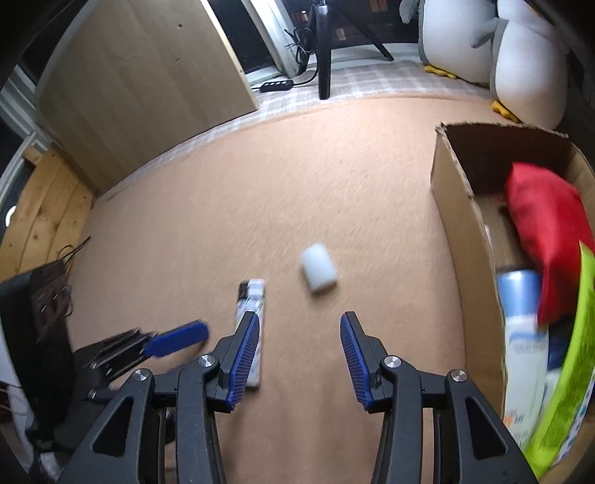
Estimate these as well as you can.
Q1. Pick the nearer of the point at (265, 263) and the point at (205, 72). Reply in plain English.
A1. Looks like the point at (265, 263).

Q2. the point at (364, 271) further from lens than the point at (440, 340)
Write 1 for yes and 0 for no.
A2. 1

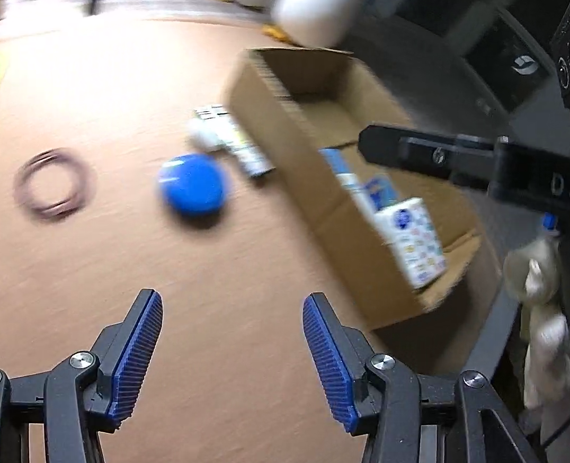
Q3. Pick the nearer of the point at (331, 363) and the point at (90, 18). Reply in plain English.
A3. Looks like the point at (331, 363).

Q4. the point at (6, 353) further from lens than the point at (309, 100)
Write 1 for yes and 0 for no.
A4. 0

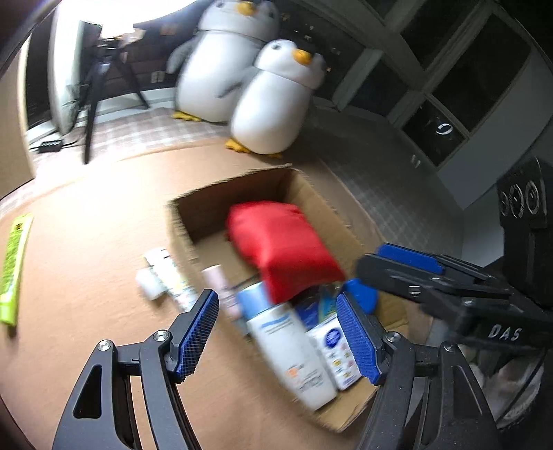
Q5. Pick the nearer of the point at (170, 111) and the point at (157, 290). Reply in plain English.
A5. Looks like the point at (157, 290).

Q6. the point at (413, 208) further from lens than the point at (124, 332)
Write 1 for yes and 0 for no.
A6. 1

